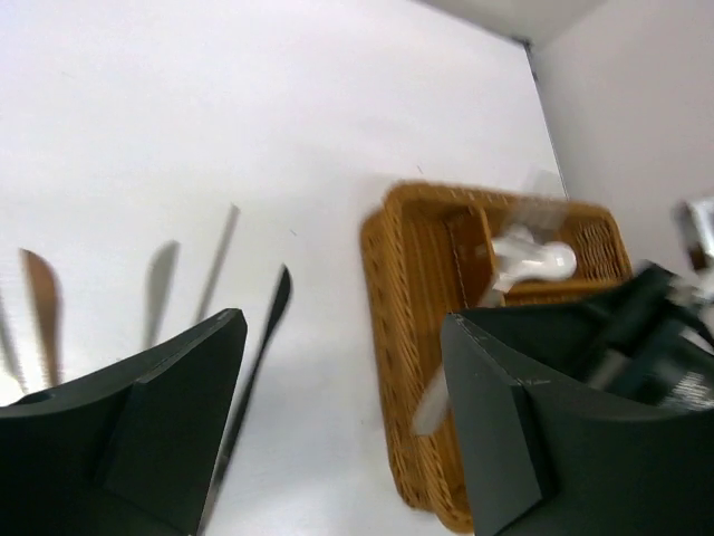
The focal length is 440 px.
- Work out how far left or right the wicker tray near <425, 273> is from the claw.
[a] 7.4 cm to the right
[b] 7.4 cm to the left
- [a] 7.4 cm to the right
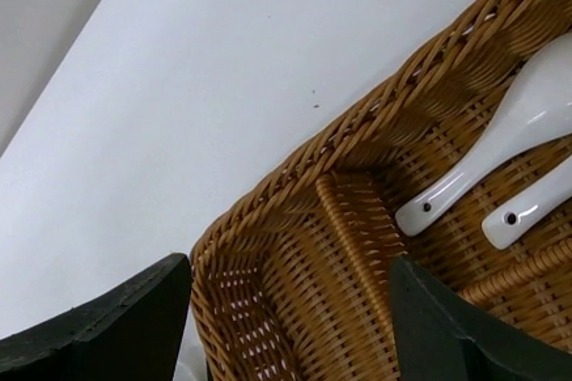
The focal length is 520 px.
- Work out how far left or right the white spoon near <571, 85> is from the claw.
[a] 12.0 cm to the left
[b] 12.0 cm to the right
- [b] 12.0 cm to the right
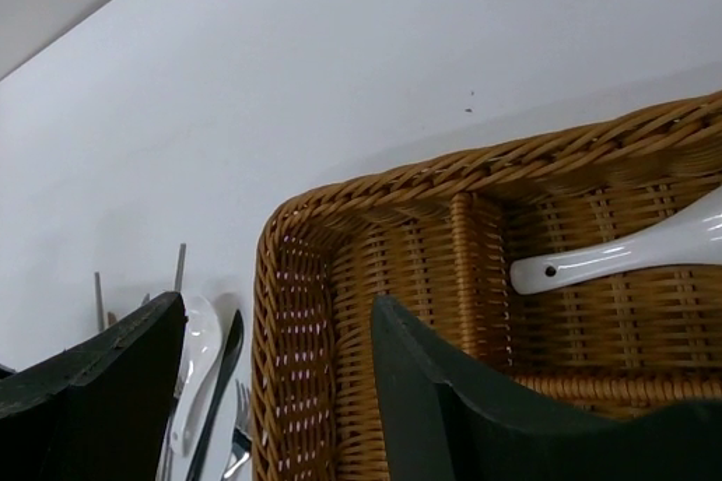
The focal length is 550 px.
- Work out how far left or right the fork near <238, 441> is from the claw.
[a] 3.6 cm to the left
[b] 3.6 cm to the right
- [a] 3.6 cm to the left
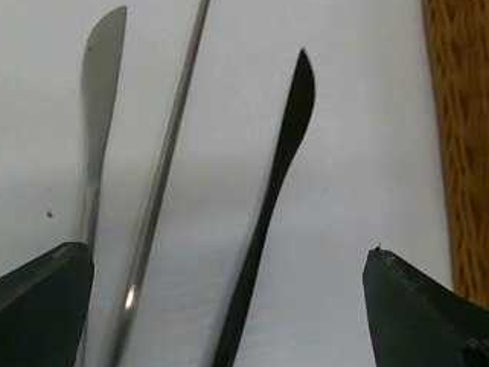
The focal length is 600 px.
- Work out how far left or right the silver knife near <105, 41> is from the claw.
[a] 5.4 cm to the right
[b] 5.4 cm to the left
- [b] 5.4 cm to the left
